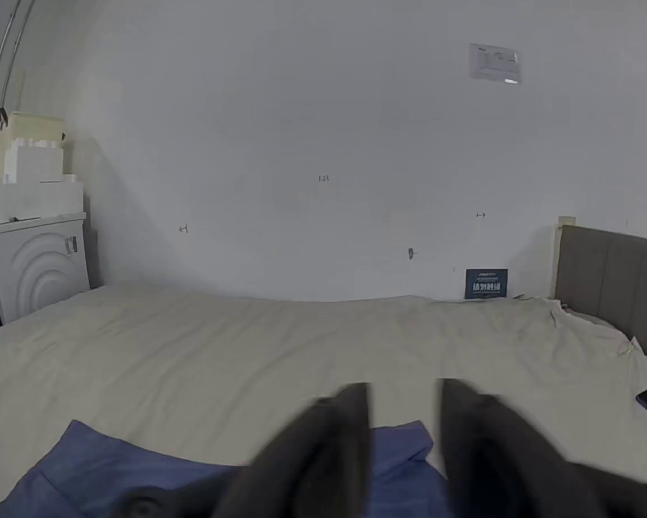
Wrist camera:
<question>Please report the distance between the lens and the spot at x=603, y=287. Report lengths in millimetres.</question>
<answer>About 664 millimetres.</answer>
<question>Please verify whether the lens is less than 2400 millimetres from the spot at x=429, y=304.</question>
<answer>yes</answer>
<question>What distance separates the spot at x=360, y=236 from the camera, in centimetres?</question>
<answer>I'd say 121.1 centimetres.</answer>
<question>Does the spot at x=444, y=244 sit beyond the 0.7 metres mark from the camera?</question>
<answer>yes</answer>
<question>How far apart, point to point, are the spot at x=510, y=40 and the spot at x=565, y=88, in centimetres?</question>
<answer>Roughly 31.3 centimetres in a straight line.</answer>
